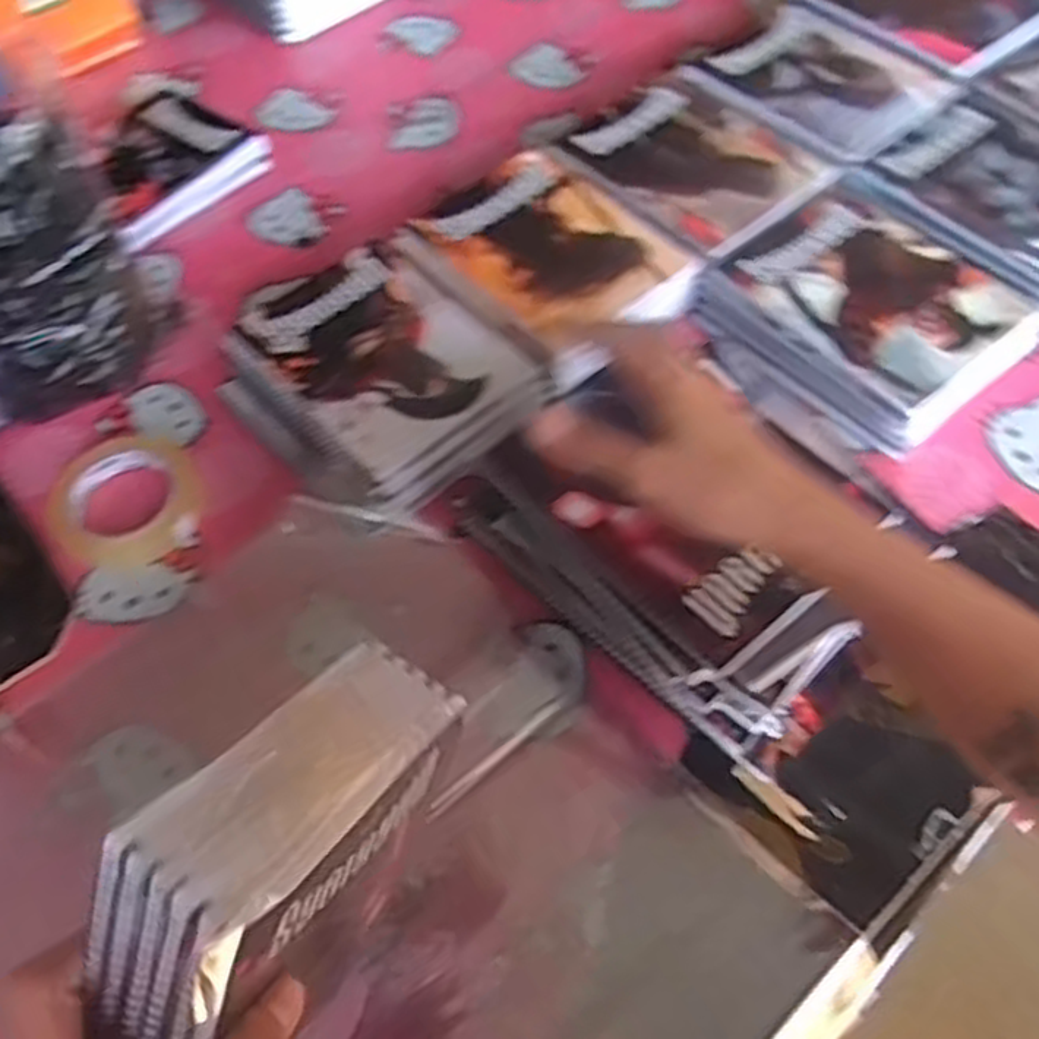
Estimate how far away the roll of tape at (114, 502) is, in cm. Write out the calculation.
Edges: (46, 502), (202, 502)
Real size ≈ 11.4 cm
Size in the image = 202 - 46 = 156 px
Focal length ≈ 1000 px
Depth = focal length * real size / size in the image = 1000 * 11.4 / 156 = 73.1 cm
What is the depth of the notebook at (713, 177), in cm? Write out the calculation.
Edges: (564, 147), (831, 177)
Real size ≈ 22.7 cm
Size in the image = sqrt((831 - 564)^2 + (177 - 147)^2) = 269 px
Depth = focal length * real size / size in the image = 1000 * 22.7 / 269 = 84.4 cm
